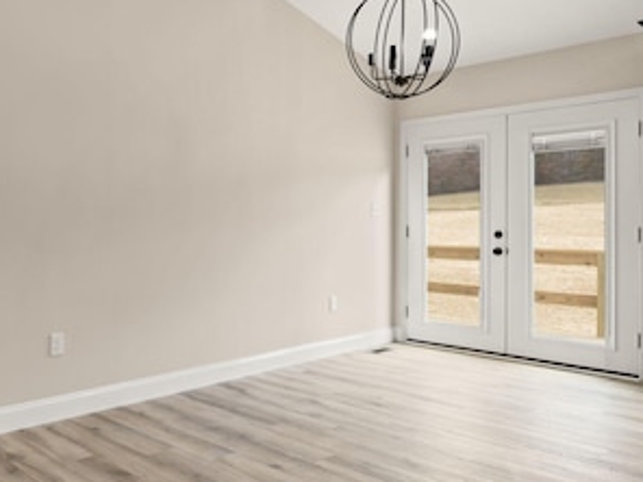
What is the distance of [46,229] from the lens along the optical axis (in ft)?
11.6

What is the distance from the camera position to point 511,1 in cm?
507

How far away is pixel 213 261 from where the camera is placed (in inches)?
183

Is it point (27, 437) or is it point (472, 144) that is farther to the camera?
point (472, 144)

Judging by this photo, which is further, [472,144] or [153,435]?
[472,144]

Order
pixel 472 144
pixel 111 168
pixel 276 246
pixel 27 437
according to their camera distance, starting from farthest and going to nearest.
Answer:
pixel 472 144, pixel 276 246, pixel 111 168, pixel 27 437

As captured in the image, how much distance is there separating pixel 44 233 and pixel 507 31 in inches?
155

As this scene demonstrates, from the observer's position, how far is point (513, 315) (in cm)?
595

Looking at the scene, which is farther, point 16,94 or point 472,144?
point 472,144

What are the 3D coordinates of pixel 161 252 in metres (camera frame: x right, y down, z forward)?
(-1.08, 0.08, 4.25)

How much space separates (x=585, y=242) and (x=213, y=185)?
2.97 metres

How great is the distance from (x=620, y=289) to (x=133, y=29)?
408 centimetres

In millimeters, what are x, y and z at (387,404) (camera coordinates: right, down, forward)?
(388, 1056, 4385)

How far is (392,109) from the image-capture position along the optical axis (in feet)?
21.7

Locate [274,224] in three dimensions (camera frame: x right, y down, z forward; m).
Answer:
(-0.40, -0.13, 5.20)

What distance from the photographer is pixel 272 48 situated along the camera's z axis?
5.17 m

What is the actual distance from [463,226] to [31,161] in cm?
401

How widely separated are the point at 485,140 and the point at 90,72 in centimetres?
361

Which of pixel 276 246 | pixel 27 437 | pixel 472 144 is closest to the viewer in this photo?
pixel 27 437

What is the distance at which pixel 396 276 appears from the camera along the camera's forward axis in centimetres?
661

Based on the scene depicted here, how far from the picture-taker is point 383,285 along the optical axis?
6.47 m

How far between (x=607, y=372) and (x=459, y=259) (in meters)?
1.43

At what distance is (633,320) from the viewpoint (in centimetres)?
545
